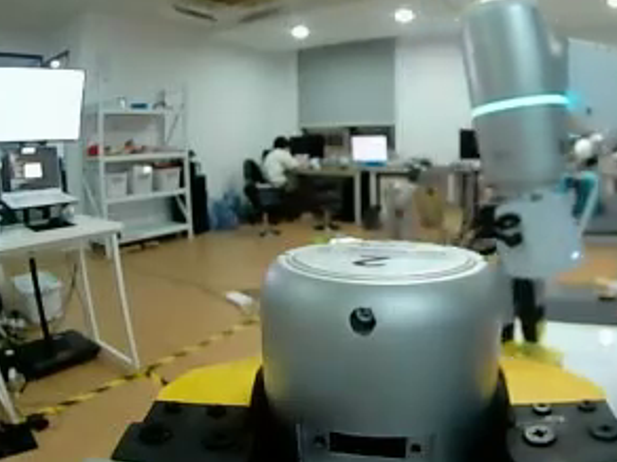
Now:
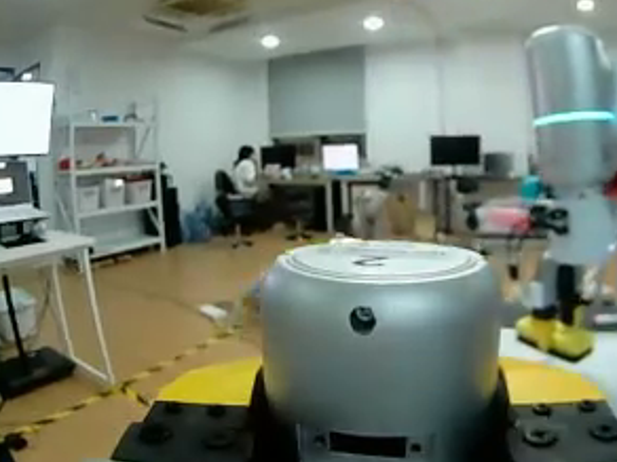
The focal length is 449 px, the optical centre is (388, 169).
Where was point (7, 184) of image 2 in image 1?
[36, 169]
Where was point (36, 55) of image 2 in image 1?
[65, 43]
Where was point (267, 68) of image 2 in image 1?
[297, 58]
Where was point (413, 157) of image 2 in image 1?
[442, 150]
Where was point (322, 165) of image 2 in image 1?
[351, 156]
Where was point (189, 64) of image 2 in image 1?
[218, 53]
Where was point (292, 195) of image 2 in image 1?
[320, 185]
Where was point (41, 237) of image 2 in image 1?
[69, 221]
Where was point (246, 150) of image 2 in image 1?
[279, 140]
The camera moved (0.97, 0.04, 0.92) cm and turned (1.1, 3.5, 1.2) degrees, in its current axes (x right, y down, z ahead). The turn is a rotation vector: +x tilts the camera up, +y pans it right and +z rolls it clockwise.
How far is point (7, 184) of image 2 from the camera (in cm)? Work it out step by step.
Same point in image 1: (36, 169)
Lens distortion: too large to triangulate
Depth ≈ 156.6 cm
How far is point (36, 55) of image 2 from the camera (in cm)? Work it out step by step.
Same point in image 1: (65, 43)
Lens distortion: too large to triangulate
Depth ≈ 373.0 cm
